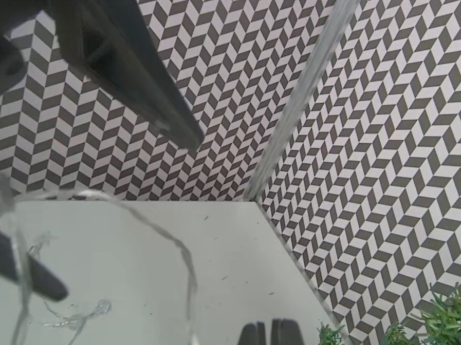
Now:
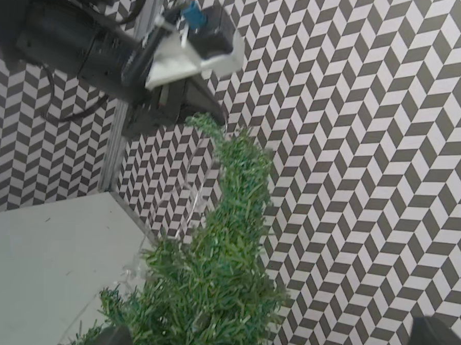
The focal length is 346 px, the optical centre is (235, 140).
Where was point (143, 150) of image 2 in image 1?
[298, 167]
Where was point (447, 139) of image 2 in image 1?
out of view
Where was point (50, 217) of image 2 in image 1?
[207, 216]
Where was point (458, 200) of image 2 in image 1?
out of view
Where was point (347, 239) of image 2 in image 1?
out of view
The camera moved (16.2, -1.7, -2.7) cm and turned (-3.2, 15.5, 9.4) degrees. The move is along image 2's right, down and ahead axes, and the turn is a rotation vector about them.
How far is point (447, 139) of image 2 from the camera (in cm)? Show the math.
In image 1: out of view, so can't triangulate
Depth by eye: about 43.9 cm
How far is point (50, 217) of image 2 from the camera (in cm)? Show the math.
In image 1: (207, 216)
Lens distortion: small
With the camera's turn undone = (207, 216) rotated by (3.2, -15.5, -9.4) degrees = (122, 211)
Disparity in x = 122 - 50 = 72 px
Pixels from centre = 122 - 235 = -113 px
Depth = (focal length * move right - pixels from centre * move ahead) / disparity = (346 * 16.2 - (-113) * (-2.7)) / 72 = (5605.2 - 305.1) / 72 = 5300.1 / 72 = 73.6 cm
